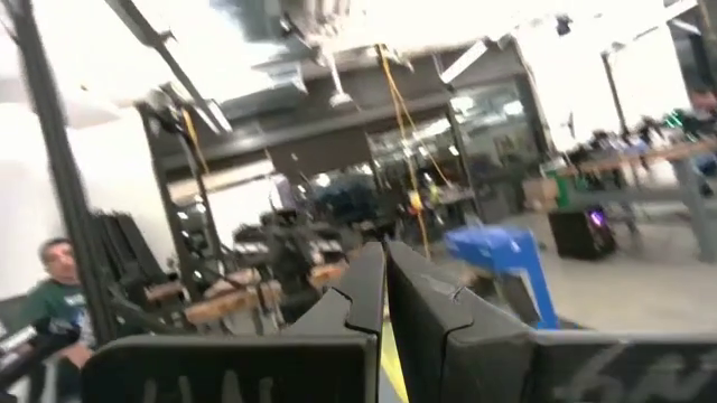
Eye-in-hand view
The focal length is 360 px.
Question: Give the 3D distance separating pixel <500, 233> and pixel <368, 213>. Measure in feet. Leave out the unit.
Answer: 12.0

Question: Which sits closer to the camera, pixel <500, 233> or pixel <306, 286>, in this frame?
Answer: pixel <500, 233>

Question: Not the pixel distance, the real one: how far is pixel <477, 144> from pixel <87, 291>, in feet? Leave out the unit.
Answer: 14.9

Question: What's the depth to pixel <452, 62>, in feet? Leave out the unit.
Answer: 15.3

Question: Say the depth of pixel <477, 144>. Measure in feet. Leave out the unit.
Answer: 15.2

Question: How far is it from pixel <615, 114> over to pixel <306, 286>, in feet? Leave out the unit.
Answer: 12.6

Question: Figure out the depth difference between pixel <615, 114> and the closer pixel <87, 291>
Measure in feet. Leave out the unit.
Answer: 9.0

